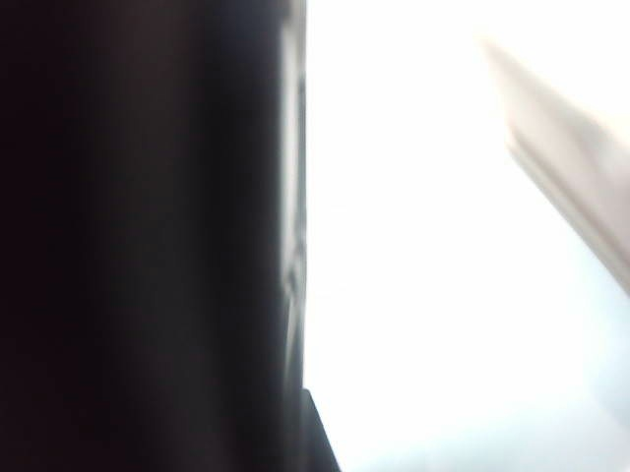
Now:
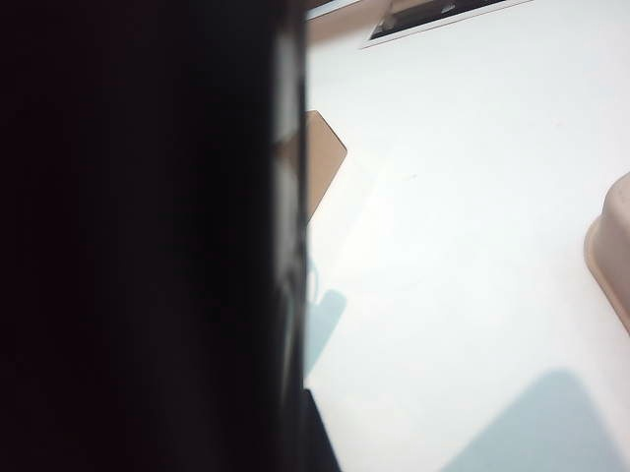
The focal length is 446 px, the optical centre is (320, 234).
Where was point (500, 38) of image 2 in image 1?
out of view
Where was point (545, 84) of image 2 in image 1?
out of view
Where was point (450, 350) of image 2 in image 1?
[342, 360]
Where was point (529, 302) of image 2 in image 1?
[428, 245]
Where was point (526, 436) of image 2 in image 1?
out of view
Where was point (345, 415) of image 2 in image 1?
out of view
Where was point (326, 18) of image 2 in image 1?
out of view
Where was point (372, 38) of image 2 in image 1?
out of view
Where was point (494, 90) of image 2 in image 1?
out of view
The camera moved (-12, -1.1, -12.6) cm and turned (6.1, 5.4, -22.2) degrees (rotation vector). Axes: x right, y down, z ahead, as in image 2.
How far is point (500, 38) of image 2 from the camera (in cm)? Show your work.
In image 1: out of view, so can't triangulate
Depth ≈ 49.4 cm
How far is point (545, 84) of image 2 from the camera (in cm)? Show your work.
In image 1: out of view, so can't triangulate
Depth ≈ 41.0 cm
